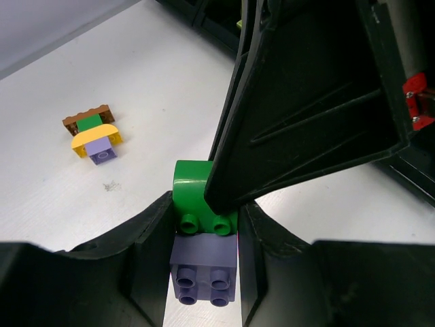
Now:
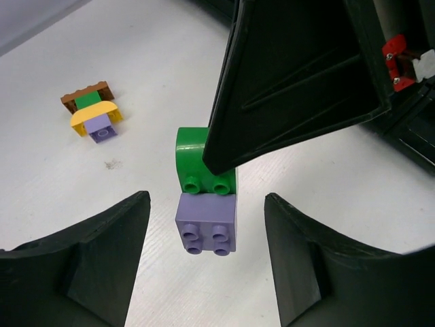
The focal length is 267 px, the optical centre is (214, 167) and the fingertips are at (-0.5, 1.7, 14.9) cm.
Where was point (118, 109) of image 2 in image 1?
[119, 132]
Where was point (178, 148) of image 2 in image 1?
[176, 181]
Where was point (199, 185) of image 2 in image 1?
[197, 224]
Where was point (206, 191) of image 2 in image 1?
[204, 231]
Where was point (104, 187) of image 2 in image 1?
[102, 208]
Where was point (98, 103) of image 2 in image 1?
[99, 126]
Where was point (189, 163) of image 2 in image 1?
[187, 199]
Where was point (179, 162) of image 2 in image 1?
[176, 198]
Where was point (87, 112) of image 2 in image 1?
[88, 134]
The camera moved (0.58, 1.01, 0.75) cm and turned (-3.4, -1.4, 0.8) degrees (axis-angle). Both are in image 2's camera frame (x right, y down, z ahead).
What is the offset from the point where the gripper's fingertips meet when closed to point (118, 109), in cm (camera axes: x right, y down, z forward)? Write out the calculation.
Match in image 1: (119, 132)
Lens distortion: small
Corrected for the turn = (119, 132) rotated by (3.4, 1.4, -0.8) degrees = (125, 117)
Shift in y = 117 − 109 = 8 px, too small to triangulate
Depth ≈ 35.2 cm
Right of the camera ≈ -12.8 cm
Down from the camera ≈ -7.7 cm
From the fingertips = (right, down, depth) − fingertips = (-12.8, -7.7, 35.2) − (-0.5, 1.7, 14.9) = (-12.3, -9.4, 20.3) cm
Would the fingertips close on that exact spot? no
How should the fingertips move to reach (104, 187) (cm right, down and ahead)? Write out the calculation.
Match in image 1: (102, 208)
Lens distortion: small
Corrected for the turn = (102, 208) rotated by (3.4, 1.4, -0.8) degrees = (111, 193)
Shift in x = 111 − 104 = 7 px, too small to triangulate
Depth ≈ 34.2 cm
Right of the camera ≈ -14.3 cm
Down from the camera ≈ 2.5 cm
From the fingertips = (right, down, depth) − fingertips = (-14.3, 2.5, 34.2) − (-0.5, 1.7, 14.9) = (-13.8, 0.8, 19.3) cm
Would the fingertips close on that exact spot? no
